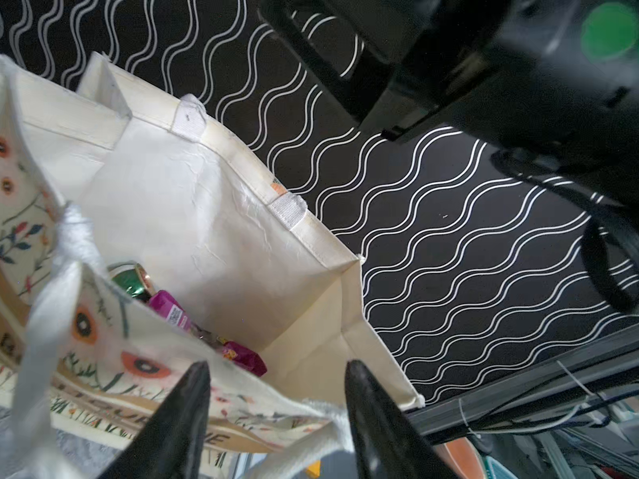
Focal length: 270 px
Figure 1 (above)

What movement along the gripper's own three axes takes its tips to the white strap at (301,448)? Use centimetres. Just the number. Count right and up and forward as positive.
(+1.2, -7.0, +1.3)
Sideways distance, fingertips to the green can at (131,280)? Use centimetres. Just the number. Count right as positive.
-18.9
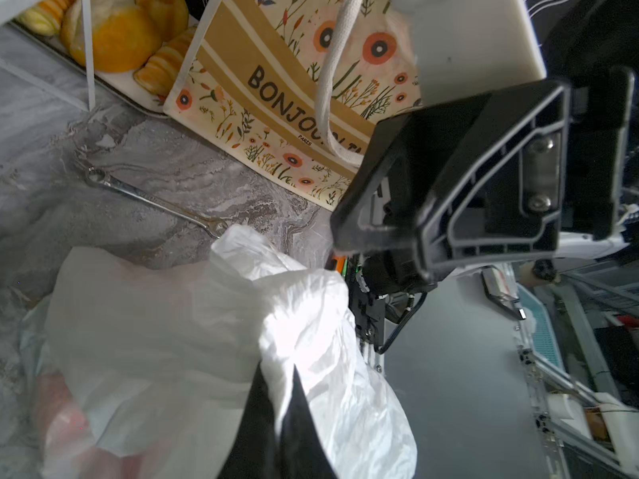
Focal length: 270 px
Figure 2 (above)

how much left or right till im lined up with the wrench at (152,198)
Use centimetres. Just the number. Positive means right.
-15.9
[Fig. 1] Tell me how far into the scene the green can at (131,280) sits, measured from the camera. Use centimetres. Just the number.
34.7
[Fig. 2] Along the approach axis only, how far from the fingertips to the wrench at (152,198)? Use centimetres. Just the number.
26.1
